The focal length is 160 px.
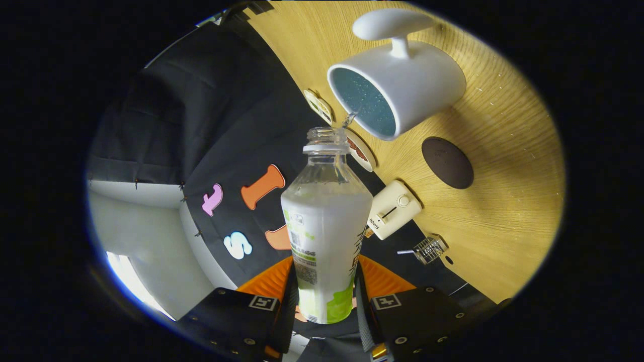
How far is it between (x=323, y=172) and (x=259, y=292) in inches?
3.83

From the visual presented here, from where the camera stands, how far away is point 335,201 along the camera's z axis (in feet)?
0.267

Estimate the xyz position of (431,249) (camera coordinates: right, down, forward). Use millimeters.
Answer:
(347, 235, 431)

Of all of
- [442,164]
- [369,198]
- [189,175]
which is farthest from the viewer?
[189,175]

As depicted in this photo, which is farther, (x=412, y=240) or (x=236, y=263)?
(x=236, y=263)

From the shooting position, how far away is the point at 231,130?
3.122 feet

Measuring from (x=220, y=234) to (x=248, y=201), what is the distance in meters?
0.425

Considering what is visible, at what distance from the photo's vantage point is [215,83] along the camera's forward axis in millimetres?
634

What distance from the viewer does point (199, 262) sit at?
159.7cm

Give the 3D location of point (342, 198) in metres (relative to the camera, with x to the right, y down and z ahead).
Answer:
(0.008, 0.006, 0.084)

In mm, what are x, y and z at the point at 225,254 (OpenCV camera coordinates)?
(-718, 545, 920)

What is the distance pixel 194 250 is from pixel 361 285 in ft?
8.681

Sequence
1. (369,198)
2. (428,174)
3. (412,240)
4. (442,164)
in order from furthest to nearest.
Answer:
(412,240)
(428,174)
(442,164)
(369,198)

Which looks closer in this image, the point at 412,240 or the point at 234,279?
the point at 412,240

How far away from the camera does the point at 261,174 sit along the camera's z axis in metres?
0.835

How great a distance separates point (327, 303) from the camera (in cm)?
10.1

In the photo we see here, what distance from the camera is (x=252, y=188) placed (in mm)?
840

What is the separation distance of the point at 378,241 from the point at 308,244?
0.665m

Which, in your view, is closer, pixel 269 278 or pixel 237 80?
pixel 269 278

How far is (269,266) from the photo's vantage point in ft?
2.584

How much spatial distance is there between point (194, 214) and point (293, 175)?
106.0cm

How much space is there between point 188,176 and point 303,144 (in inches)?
47.68

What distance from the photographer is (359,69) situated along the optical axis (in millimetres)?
63
